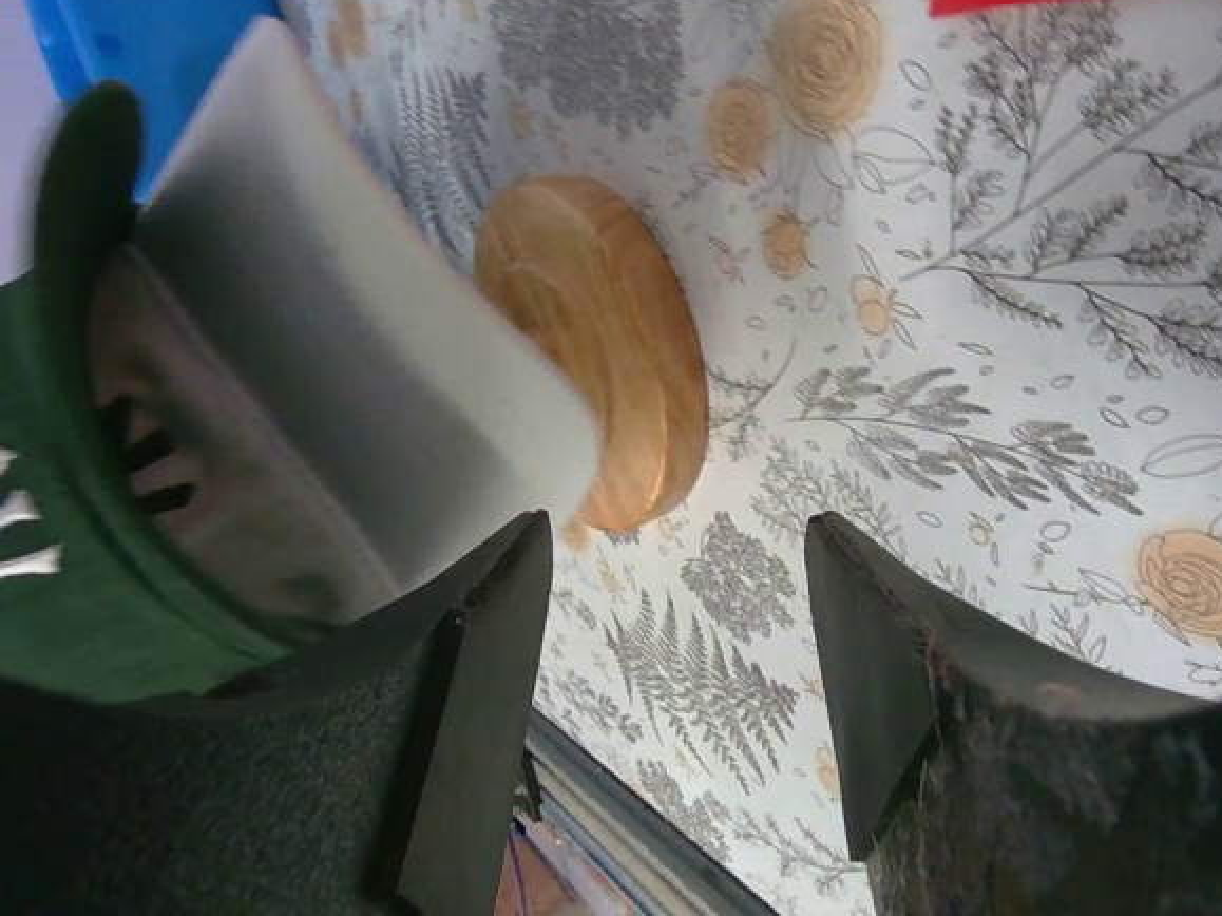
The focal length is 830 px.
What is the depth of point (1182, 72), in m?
0.157
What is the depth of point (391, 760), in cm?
7.1
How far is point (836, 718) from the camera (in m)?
0.123
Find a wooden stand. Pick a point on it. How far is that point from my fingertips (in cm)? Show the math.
Where the fingertips would meet: at (678, 522), depth ≈ 14.9 cm
Wooden stand: at (570, 262), depth ≈ 31.3 cm
Forward = object depth - fingertip depth = 31.3 - 14.9 = 16.4 cm
Right of the fingertips ≈ -4.2 cm
Down from the fingertips ≈ -7.8 cm
Total distance = √(forward² + right² + down²) = √(16.4² + (-4.2)² + (-7.8)²) = 18.6 cm
